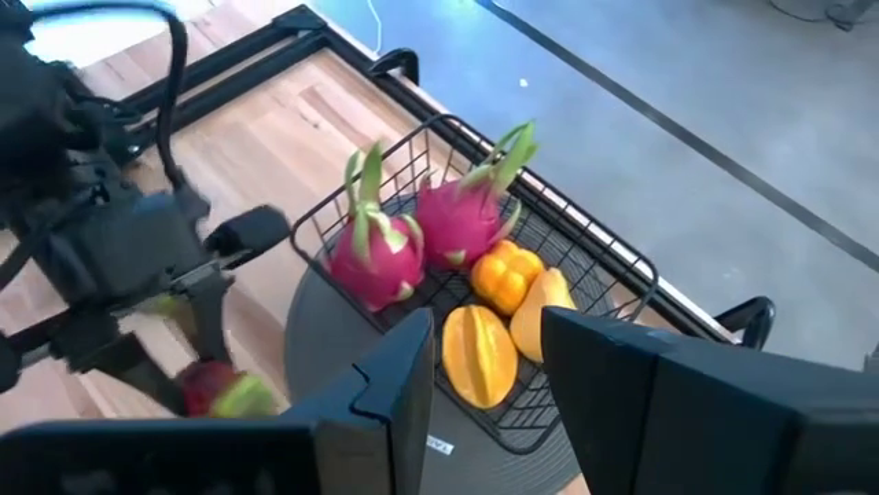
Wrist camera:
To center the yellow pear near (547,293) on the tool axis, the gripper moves 8.7 cm to the right and 14.0 cm down.
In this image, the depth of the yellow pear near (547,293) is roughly 44.1 cm.
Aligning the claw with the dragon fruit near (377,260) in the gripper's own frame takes 7.6 cm to the left and 9.7 cm down.
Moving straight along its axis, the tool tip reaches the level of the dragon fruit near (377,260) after 28.2 cm.
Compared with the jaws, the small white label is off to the left.
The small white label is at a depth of 44.7 cm.
